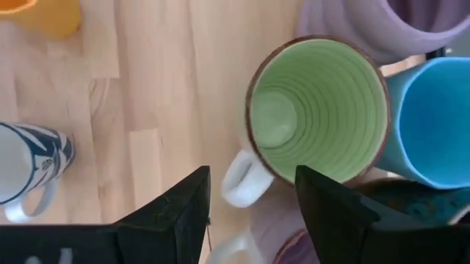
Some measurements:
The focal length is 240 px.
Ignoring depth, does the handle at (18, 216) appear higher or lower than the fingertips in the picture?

Lower.

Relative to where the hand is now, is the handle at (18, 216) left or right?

Left.

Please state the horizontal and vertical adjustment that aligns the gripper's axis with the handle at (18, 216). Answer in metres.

Left: 0.234 m, down: 0.112 m.

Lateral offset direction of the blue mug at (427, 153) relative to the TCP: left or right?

Right.

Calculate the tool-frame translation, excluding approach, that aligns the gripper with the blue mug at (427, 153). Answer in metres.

Right: 0.155 m, down: 0.031 m.

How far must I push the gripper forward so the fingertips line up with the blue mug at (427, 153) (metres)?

0.089 m.

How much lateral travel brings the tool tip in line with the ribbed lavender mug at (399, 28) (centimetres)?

Right: 9.1 cm.

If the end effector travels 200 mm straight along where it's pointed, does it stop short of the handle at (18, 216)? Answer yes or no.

No.

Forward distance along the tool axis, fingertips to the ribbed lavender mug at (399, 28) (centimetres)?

6.4 cm.

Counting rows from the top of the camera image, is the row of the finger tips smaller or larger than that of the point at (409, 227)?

Smaller.

